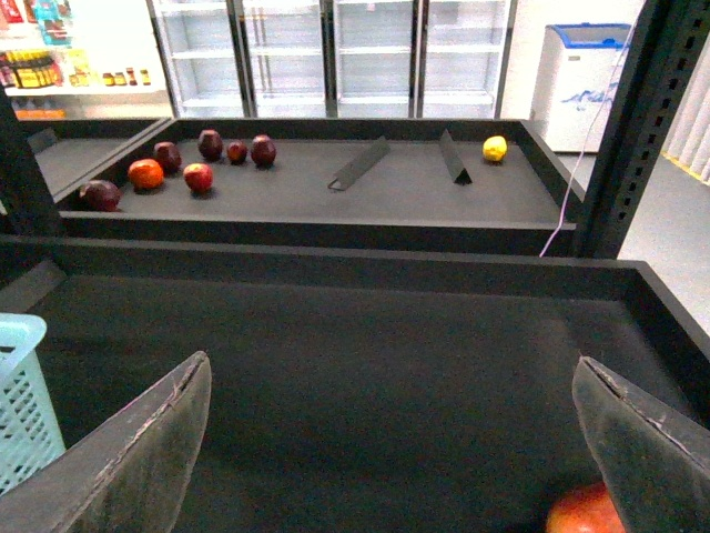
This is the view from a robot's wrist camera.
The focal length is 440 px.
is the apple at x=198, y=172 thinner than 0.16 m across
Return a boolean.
true
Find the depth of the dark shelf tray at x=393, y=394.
About 59.1 cm.
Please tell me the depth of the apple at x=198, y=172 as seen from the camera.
Looks like 107.5 cm.
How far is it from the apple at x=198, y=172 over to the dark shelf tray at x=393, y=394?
I get 76.6 cm.
